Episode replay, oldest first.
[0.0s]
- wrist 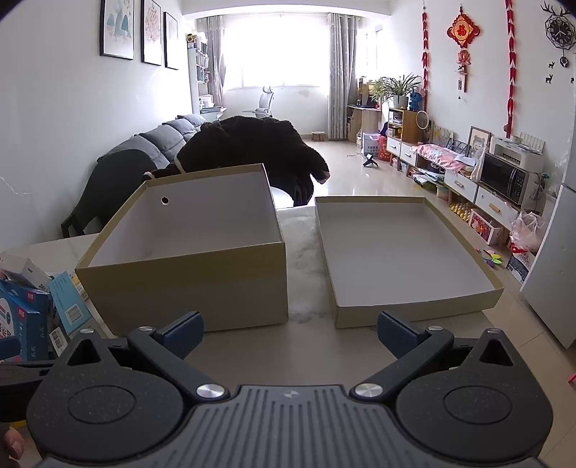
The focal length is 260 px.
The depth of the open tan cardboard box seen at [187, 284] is 26 cm.
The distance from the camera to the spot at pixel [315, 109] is 436 cm.
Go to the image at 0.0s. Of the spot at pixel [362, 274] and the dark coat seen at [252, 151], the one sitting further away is the dark coat seen at [252, 151].
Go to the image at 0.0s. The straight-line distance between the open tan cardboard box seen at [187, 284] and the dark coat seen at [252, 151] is 84 cm.
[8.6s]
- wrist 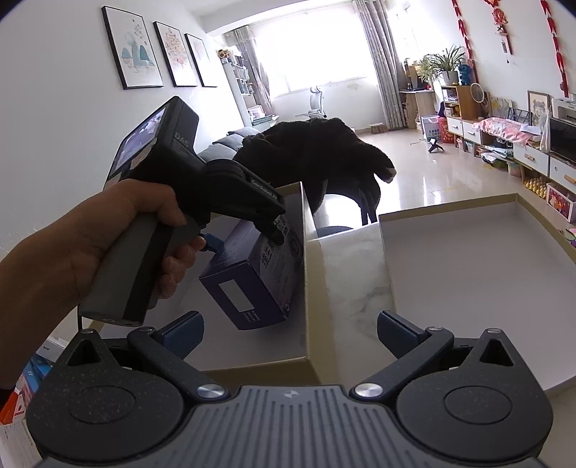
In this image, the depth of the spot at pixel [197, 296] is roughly 41 cm.
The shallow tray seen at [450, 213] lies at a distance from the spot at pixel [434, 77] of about 372 cm.
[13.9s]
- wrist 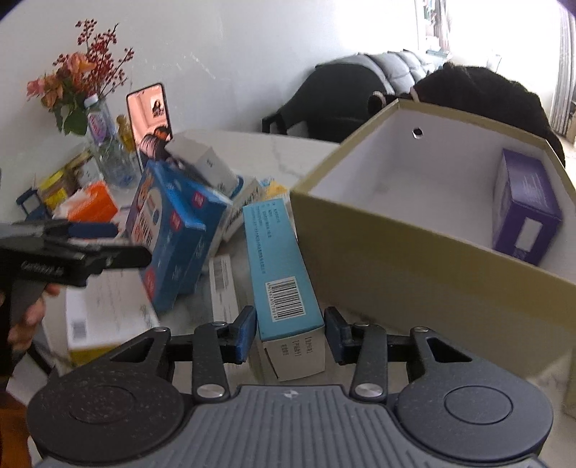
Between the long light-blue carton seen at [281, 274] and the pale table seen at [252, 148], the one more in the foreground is the long light-blue carton.
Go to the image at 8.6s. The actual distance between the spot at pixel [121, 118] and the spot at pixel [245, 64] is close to 345 cm.
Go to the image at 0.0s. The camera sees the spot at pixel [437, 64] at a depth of 217 cm.
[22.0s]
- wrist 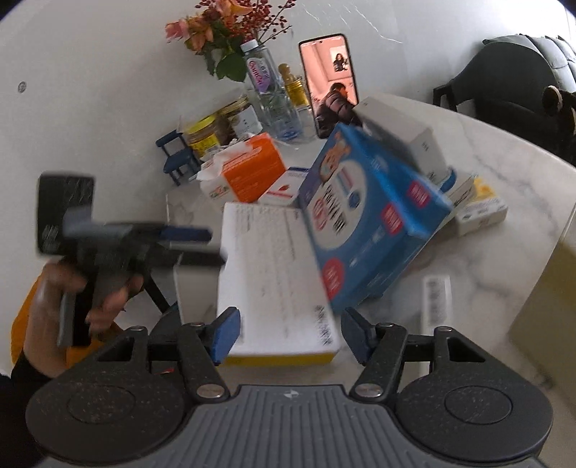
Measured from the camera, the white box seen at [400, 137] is 22 cm away.
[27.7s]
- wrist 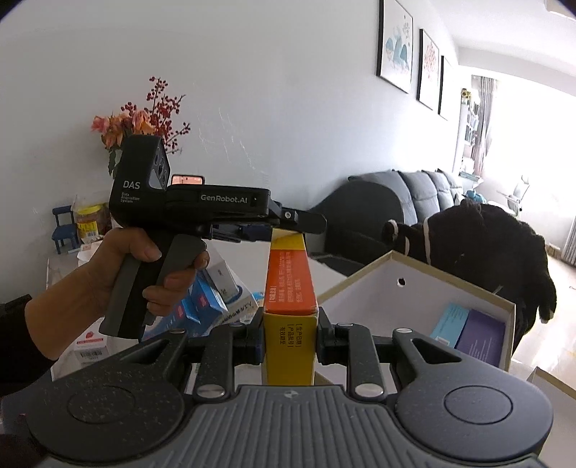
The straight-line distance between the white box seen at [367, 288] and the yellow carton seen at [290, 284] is 33 cm.
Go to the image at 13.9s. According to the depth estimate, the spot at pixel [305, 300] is 14 cm from the camera.
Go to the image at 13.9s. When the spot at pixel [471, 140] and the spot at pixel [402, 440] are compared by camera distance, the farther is the spot at pixel [471, 140].
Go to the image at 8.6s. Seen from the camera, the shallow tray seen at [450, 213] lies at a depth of 34 cm.
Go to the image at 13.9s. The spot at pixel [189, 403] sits 5 cm from the camera.
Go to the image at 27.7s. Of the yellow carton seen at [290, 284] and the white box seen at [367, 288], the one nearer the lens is the yellow carton.
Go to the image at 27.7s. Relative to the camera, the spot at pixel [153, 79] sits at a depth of 54 cm.
